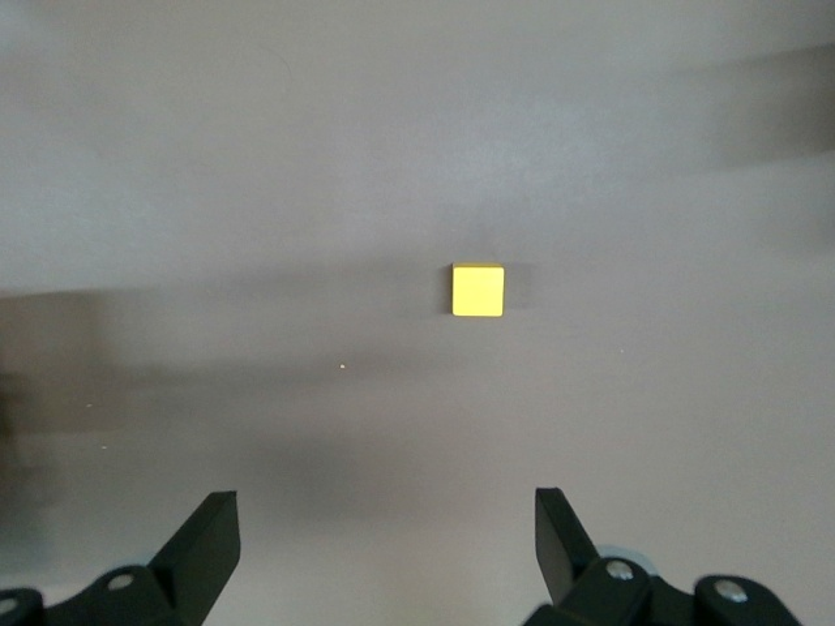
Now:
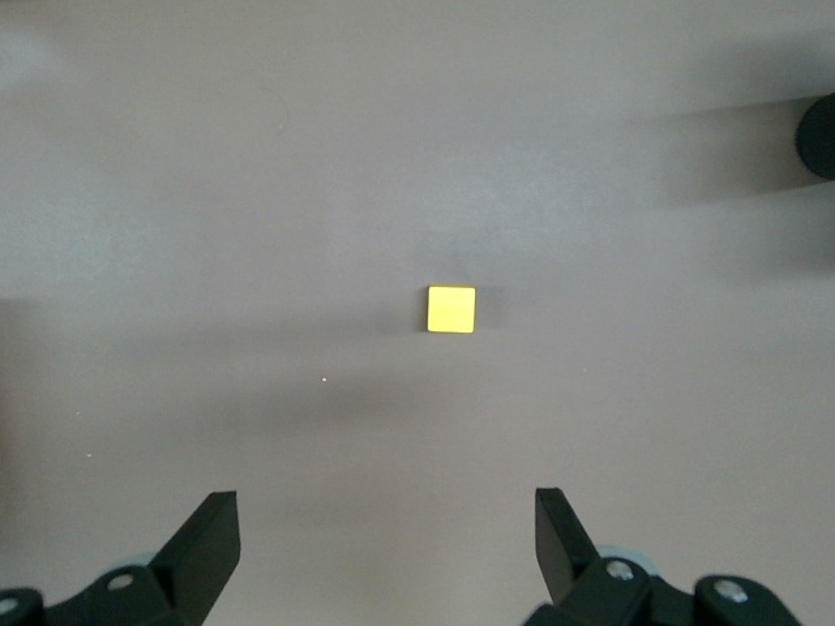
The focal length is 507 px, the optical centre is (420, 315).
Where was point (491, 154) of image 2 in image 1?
[519, 115]
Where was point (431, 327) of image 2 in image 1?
[456, 311]
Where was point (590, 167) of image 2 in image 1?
[631, 127]
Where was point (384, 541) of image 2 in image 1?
[410, 530]
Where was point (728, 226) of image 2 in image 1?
[786, 189]
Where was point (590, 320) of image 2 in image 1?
[629, 297]
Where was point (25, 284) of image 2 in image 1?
[21, 274]
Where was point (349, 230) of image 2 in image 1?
[363, 205]
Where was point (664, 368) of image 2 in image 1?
[709, 347]
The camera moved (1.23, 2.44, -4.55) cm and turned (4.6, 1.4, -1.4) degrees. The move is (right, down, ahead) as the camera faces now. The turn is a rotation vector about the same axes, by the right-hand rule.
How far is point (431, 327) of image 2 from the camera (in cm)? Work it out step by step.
Match in image 1: (456, 311)
Lens distortion: small
Without the rotation = (456, 311) rotated by (-4.6, -1.4, 1.4) degrees = (443, 352)
Disparity in y = 352 - 327 = 25 px
Pixels from centre = 352 - 315 = 37 px
Depth = (focal length * move down - pixels from centre * move ahead) / disparity = (507 * 2.44 - 37 * (-4.55)) / 25 = (1237.08 - (-168.35)) / 25 = 1405.43 / 25 = 56.2 cm
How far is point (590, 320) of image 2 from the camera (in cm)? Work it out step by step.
Match in image 1: (629, 297)
Lens distortion: small
Without the rotation = (629, 297) rotated by (-4.6, -1.4, 1.4) degrees = (615, 343)
Disparity in x = 615 - 590 = 25 px
Pixels from centre = 615 - 420 = 195 px
Depth = (focal length * move right - pixels from centre * move ahead) / disparity = (507 * 1.23 - 195 * (-4.55)) / 25 = (623.61 - (-887.25)) / 25 = 1510.86 / 25 = 60.4 cm
